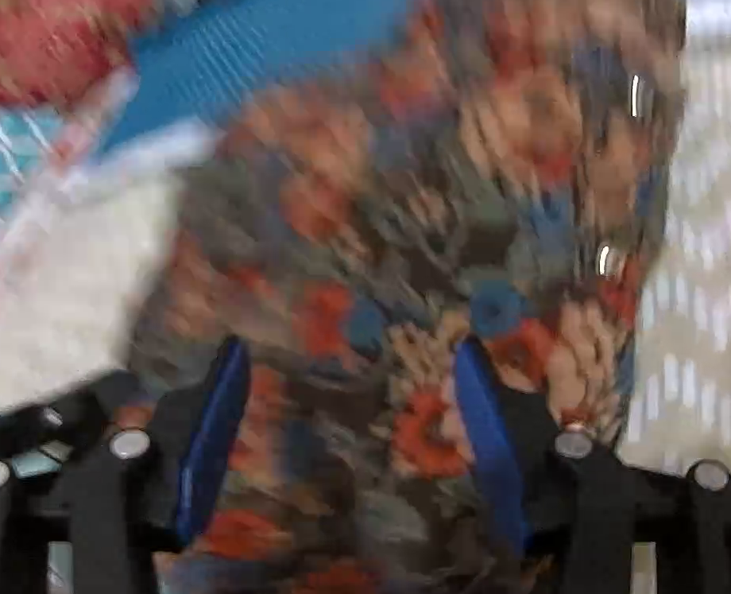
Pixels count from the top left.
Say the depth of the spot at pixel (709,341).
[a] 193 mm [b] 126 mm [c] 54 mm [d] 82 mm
b
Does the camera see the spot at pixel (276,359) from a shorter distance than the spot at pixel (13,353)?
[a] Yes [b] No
a
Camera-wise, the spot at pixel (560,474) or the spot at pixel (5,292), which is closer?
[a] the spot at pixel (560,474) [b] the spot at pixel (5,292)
a
